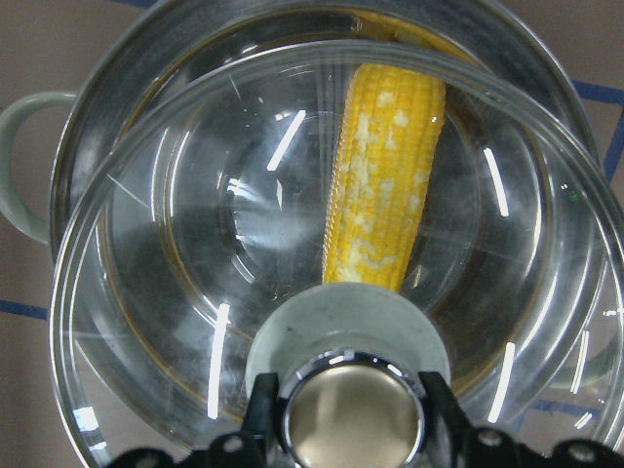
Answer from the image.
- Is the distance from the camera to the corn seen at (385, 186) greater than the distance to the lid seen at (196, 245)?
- No
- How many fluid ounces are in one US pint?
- 16 fluid ounces
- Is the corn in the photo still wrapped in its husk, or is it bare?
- The corn is bare, with its kernels showing.
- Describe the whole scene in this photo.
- A gripper holds a clear lid by its knob above a shiny metal pot. A yellow piece of corn can be seen through the lid. The pot has a pale handle and sits on a brownish surface with blue lines.
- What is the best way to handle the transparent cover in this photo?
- Hold it by its central knob and keep it level, since it looks like glass and could break if dropped.
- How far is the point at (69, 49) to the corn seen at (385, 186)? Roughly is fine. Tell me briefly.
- approx 24 centimetres
